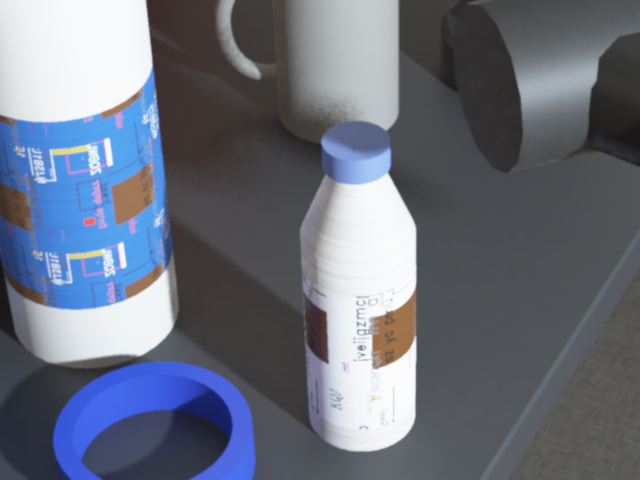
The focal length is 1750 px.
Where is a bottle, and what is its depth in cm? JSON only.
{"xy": [359, 295], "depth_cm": 78.6}
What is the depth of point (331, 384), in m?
0.826
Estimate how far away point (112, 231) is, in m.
0.851
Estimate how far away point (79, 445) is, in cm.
84.6
